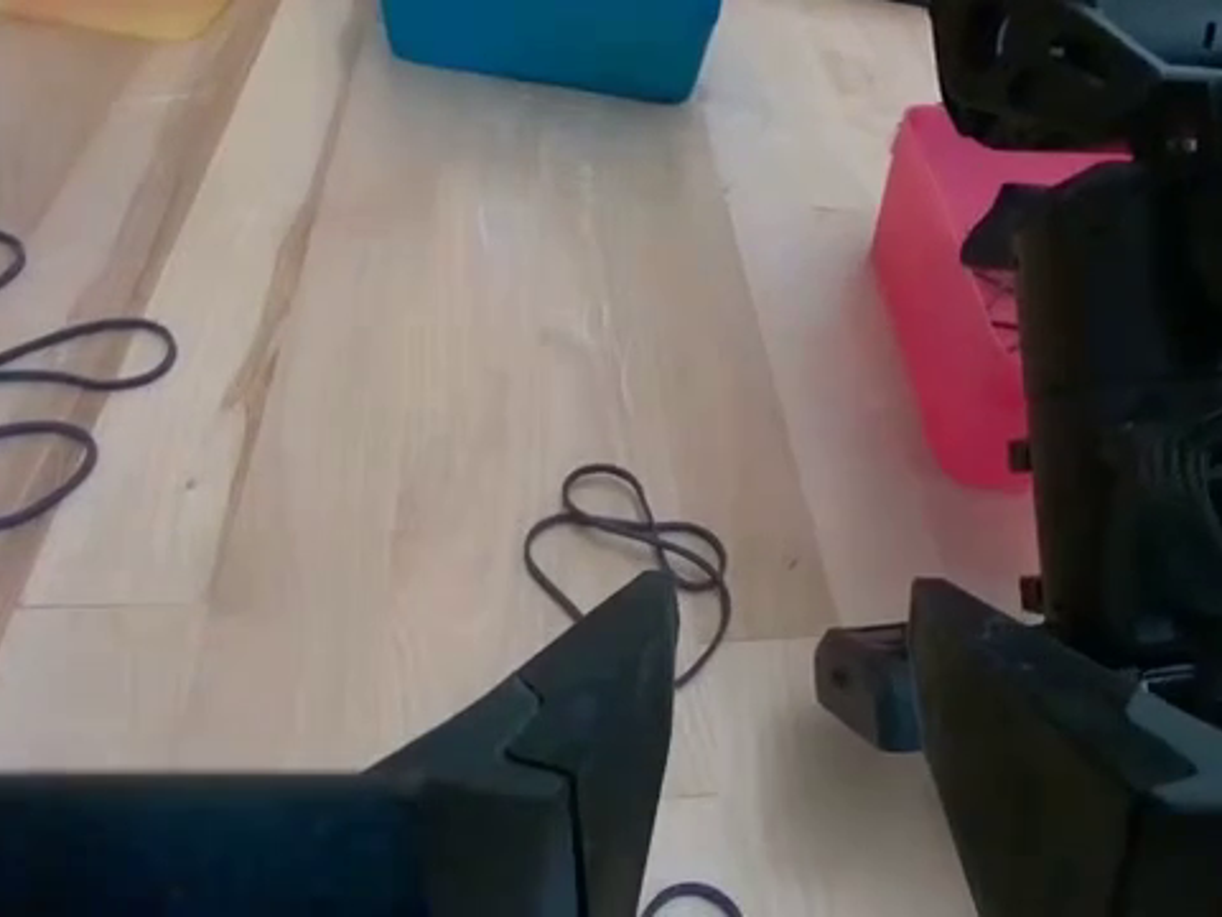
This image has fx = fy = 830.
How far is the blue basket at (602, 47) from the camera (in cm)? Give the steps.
True size ≈ 16.6 cm
Edge pixels: (395, 52), (703, 52)
Size in the image = 703 - 395 = 308 px
Depth = focal length × true size / size in the image = 830 × 16.6 / 308 = 44.7 cm
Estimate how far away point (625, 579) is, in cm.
26.7
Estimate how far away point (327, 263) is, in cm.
33.0
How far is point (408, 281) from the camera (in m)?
0.33
